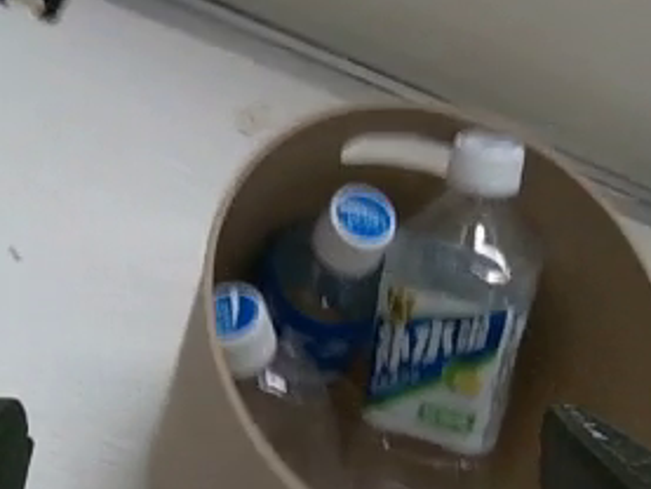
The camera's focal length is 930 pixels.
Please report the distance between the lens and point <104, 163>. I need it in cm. 60.8 cm
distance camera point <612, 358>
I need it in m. 0.392 m
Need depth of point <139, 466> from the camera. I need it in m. 0.523 m
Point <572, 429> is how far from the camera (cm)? 13.0 cm
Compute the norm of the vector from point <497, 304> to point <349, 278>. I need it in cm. 6.4 cm
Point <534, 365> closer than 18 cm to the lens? No
